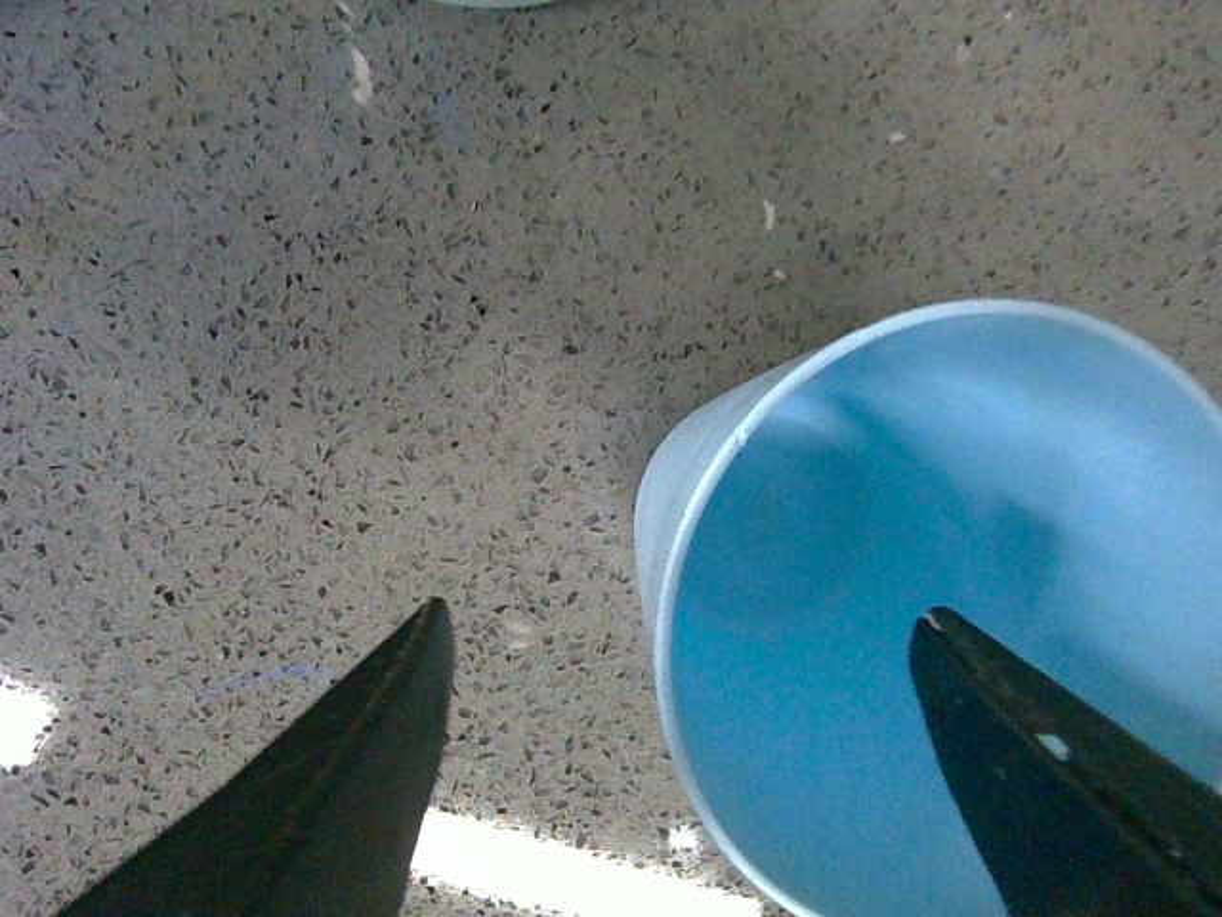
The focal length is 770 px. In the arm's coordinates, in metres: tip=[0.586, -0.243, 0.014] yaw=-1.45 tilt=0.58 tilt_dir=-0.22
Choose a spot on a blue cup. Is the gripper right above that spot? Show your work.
Blue cup: at (999, 459)
Where the gripper would land: (584, 572)
Offset right in the picture ≈ 0.060 m
Offset up in the picture ≈ 0.025 m
Picture right, in the arm's axes = (cos(yaw), sin(yaw)) = (cos(-1.45), sin(-1.45)) = (0.121, -0.993)
Picture up, in the arm's axes = (-sin(yaw), cos(yaw)) = (0.993, 0.121)
Move = offset right × picture right + offset up × picture up = 0.060 × (0.121, -0.993) + 0.025 × (0.993, 0.121) = (0.032, -0.057) m
Goal = tip + move = (0.586, -0.243) + (0.032, -0.057) = (0.618, -0.300) m
Length of the move = √(0.032² + (-0.057)²) = 0.065 m
Lined up (within 0.02 m)? 0.065 ≥ 0.02, so no
